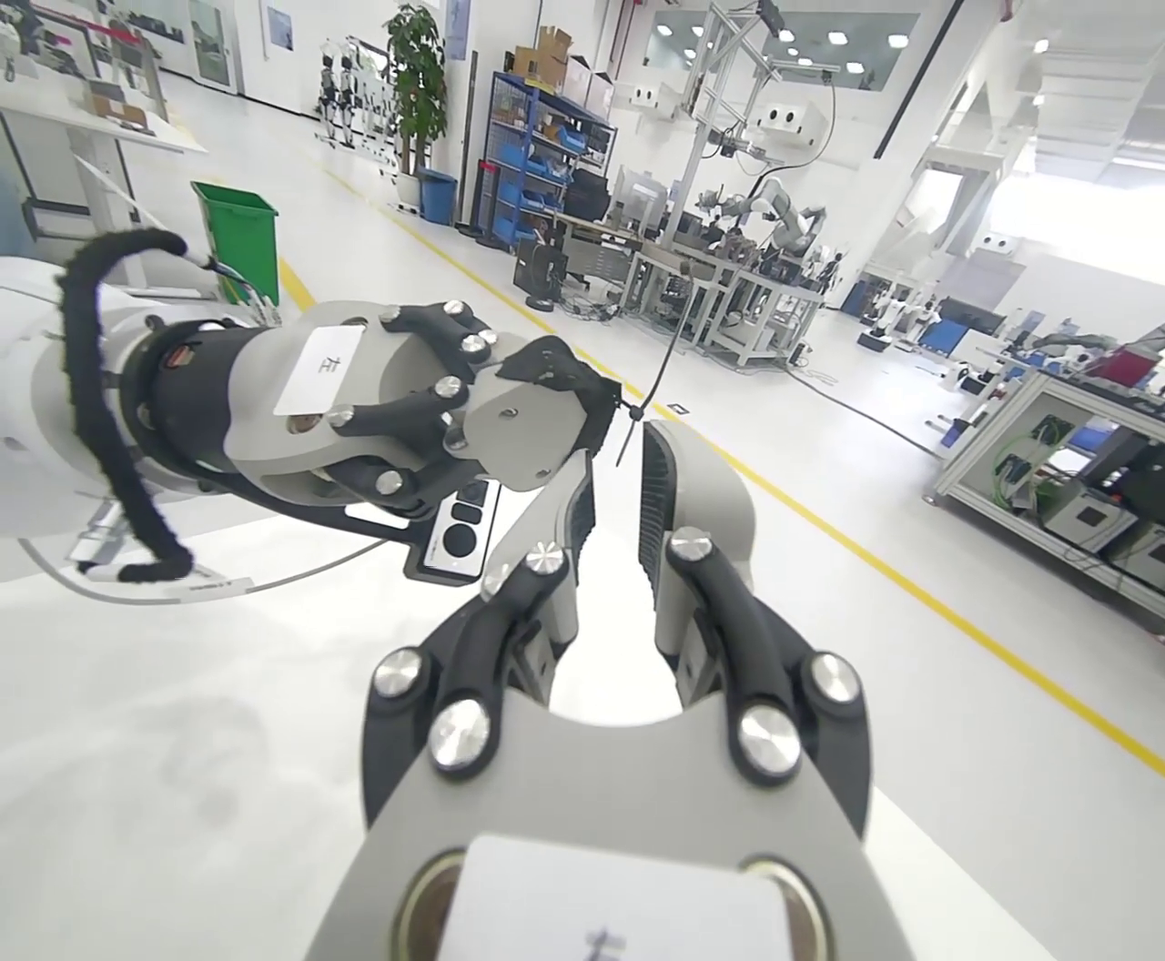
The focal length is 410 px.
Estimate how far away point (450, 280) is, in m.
3.31
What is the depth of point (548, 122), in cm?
405.3
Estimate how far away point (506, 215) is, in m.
4.43
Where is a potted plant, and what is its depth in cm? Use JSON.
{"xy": [414, 41], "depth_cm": 394.0}
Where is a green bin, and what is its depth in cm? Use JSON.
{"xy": [240, 221], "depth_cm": 177.7}
